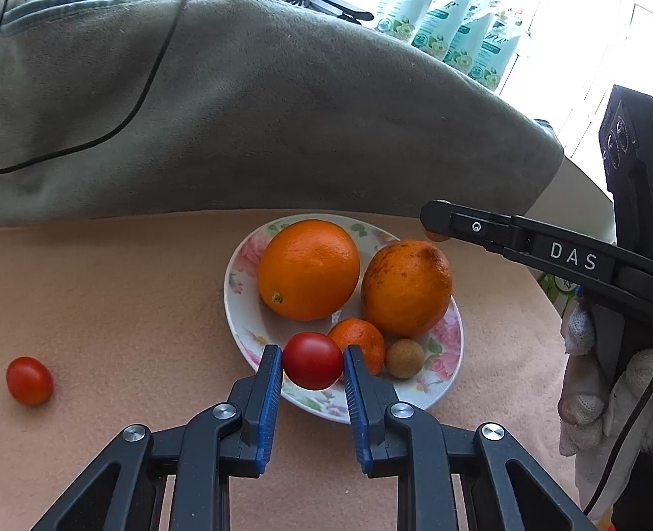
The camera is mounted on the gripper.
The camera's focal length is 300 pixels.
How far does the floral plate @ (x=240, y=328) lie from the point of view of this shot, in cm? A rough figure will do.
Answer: approx. 16 cm
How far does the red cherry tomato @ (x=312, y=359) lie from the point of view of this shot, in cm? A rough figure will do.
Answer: approx. 11 cm
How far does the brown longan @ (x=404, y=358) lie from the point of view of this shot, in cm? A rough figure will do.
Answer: approx. 18 cm
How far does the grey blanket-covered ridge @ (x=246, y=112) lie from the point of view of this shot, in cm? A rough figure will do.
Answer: approx. 18 cm
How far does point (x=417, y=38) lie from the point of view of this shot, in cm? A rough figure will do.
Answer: approx. 35 cm
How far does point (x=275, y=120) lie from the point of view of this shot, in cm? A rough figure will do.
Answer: approx. 19 cm
